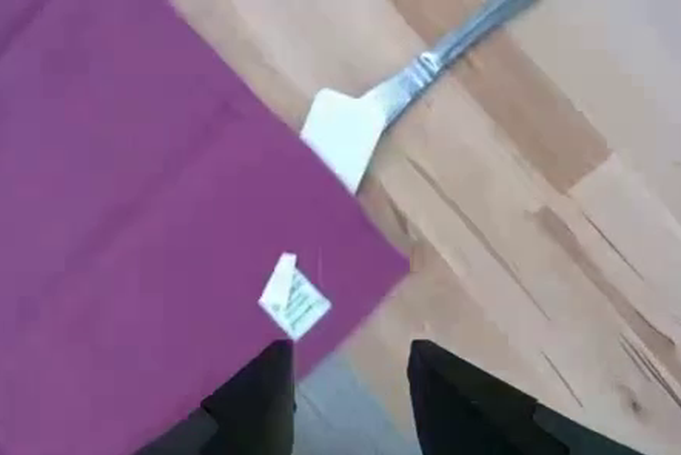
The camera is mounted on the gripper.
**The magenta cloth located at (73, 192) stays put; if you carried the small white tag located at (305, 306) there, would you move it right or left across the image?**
Left.

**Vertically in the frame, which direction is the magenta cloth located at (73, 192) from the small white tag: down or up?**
Up.

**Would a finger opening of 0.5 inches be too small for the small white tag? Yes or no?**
Yes.

